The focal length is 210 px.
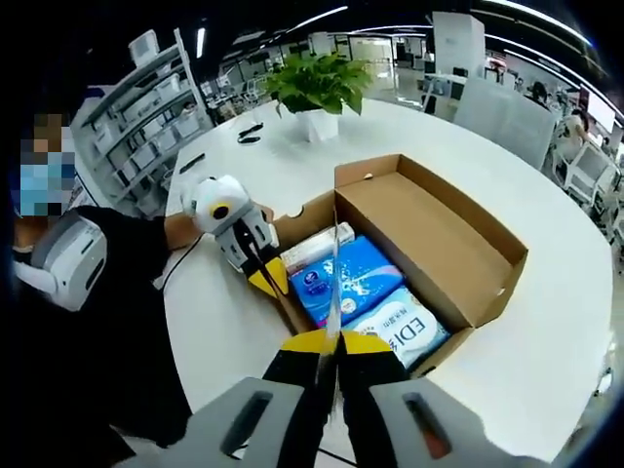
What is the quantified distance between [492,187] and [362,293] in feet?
1.560

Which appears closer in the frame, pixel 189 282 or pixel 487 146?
pixel 189 282

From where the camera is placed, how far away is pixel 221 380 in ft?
0.812

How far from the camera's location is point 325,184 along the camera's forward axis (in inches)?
19.79

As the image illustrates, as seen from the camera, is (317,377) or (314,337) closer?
(317,377)

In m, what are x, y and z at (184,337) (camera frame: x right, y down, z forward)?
(-0.282, 0.197, 0.302)

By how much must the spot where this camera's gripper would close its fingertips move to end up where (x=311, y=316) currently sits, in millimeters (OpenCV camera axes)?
(-30, 42, 118)

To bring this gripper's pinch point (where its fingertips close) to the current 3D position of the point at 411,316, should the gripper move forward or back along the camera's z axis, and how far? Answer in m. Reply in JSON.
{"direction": "forward", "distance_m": 0.090}

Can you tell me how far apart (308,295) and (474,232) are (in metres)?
0.273

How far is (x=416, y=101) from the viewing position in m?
3.131

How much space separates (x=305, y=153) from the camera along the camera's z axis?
2.063ft

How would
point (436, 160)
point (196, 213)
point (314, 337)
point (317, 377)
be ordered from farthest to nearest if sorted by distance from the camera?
point (436, 160)
point (196, 213)
point (314, 337)
point (317, 377)

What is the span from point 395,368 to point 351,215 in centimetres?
27.1

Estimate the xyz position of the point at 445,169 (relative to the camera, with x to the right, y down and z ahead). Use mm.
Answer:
(325, -191, 474)

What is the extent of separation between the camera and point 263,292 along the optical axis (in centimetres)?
34.3

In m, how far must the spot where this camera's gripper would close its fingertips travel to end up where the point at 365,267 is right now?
0.152

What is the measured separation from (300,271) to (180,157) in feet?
4.396

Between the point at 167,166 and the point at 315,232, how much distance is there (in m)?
2.989

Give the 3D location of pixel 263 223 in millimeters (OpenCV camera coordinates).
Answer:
(-87, -21, 278)

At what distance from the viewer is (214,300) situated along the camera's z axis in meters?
0.347

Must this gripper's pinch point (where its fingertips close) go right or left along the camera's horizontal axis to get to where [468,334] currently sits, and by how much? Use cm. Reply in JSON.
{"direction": "right", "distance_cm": 13.9}

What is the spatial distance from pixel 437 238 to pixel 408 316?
0.117m

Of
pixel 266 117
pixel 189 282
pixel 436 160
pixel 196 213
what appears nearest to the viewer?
pixel 196 213

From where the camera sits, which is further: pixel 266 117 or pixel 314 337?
pixel 266 117

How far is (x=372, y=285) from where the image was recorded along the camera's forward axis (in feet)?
0.842

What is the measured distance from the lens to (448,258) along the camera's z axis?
234 mm

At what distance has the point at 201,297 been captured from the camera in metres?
0.356
